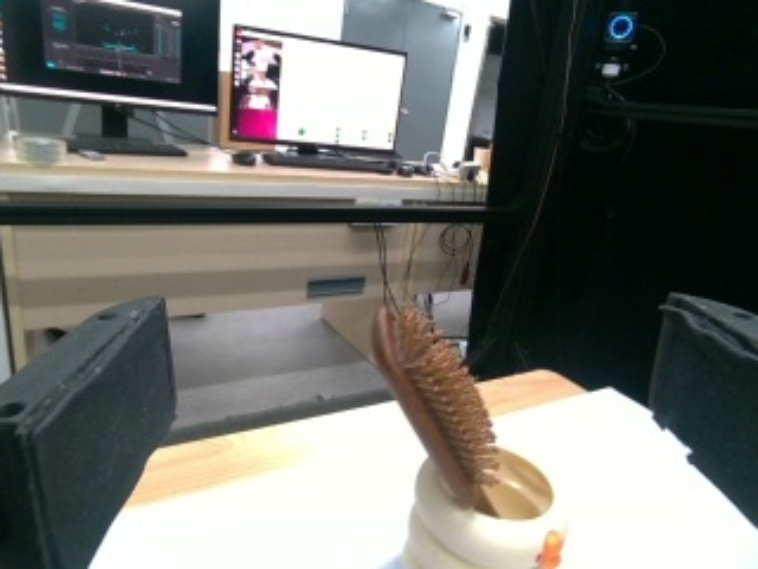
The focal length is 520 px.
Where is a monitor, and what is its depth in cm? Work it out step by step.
Position in the image: (318, 88)
Edge pixels: (234, 82), (398, 110)
Size in pixels = sqrt((398 - 234)^2 + (110 - 82)^2) = 166 px
Real size: about 59.6 cm
Distance from the camera = focal length * real size / size in pixels = 520 * 59.6 / 166 = 186.7 cm
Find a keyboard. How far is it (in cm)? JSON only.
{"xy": [297, 160], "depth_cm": 172.5}
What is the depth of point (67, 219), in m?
0.96
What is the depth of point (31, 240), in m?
1.24
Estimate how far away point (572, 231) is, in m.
1.55
